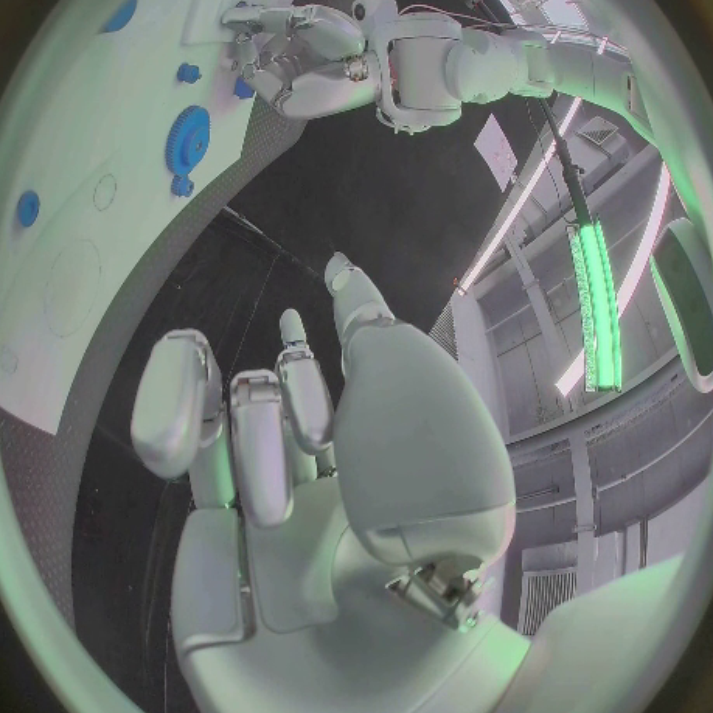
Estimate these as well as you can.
### From where this photo was taken, how far away is point [429, 267], in cm? Reply in plain English.
Somewhere near 107.4 centimetres.

### From where this photo was taken, how far away is point [263, 277], in cm? Reply in plain English.
Somewhere near 79.3 centimetres.

### From where this photo was taken, how far away is point [364, 238], in cm? Reply in plain English.
Somewhere near 94.0 centimetres.

### From where this photo was taken, how far away is point [518, 381], in cm? Reply in plain English.
Somewhere near 230.0 centimetres.

### From where this photo was taken, how far away is point [488, 375], in cm? Reply in plain English.
Somewhere near 225.2 centimetres.

### From where this photo was taken, how far away is point [210, 271], in cm? Reply in plain English.
Somewhere near 64.7 centimetres.

### Give me the direct distance from point [429, 267] to point [263, 277]. I need it in cm. Reply in plain English.
Estimated: 84.7 centimetres.

### Tell me the distance from the camera to point [497, 320]. I need it in cm. Reply in plain English.
About 260.0 centimetres.

